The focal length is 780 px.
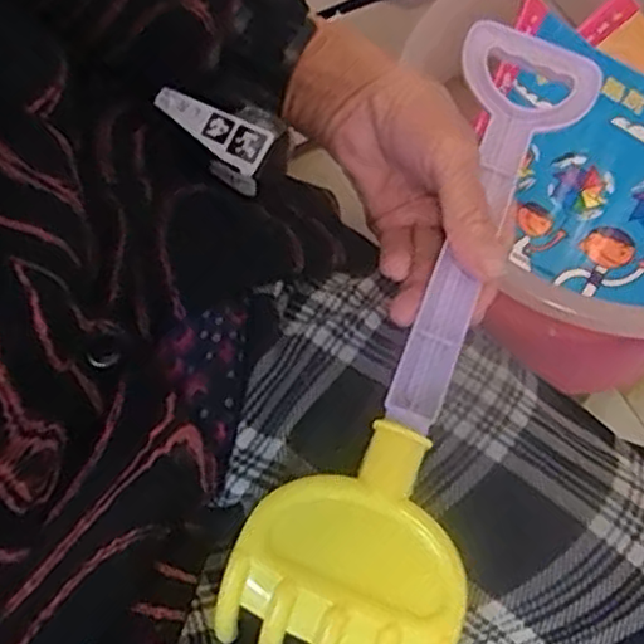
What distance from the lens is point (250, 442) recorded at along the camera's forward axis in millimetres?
316

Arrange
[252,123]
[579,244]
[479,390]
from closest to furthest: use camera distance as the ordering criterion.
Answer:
[479,390] < [252,123] < [579,244]

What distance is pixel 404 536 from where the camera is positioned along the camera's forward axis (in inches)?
11.68

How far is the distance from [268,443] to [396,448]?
0.052 m

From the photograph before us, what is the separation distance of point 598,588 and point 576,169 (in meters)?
0.465

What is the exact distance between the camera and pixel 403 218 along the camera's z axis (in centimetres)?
38.0

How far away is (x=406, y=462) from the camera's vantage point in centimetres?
30.4

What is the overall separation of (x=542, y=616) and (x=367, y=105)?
0.750ft

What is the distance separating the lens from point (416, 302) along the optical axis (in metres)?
0.334

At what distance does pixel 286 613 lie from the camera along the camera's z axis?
0.291m

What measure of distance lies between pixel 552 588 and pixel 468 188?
164mm

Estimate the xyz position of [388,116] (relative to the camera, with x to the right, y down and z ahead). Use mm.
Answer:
(31, -95, 352)

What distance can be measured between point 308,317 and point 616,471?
0.141 metres

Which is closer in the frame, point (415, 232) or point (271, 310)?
point (271, 310)

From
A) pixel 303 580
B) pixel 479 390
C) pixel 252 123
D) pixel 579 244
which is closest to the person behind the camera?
pixel 303 580

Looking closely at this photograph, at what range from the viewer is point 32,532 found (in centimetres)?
30.6

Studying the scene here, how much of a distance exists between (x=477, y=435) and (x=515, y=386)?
32 millimetres

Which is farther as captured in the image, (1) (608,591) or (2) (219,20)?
(2) (219,20)

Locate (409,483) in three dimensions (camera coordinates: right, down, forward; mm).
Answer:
(34, 62, 303)

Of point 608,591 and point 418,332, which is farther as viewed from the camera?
point 418,332

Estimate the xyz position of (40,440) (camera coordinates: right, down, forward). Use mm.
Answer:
(-104, 44, 297)

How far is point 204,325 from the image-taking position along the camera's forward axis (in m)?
0.325

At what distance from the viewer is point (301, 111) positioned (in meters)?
0.372
